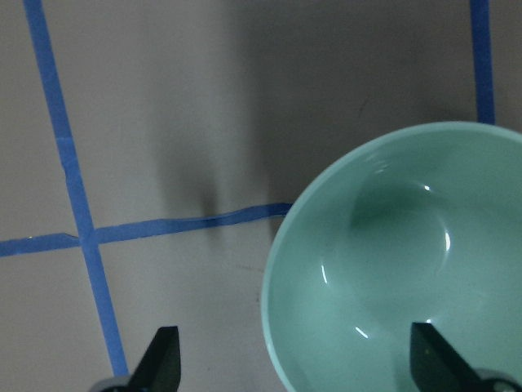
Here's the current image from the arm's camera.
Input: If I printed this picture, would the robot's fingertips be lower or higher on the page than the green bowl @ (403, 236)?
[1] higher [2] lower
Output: [2] lower
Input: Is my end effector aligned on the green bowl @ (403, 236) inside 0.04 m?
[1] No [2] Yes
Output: [1] No
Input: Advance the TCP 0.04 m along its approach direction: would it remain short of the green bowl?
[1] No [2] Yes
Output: [2] Yes
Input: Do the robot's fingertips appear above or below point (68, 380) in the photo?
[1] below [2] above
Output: [2] above
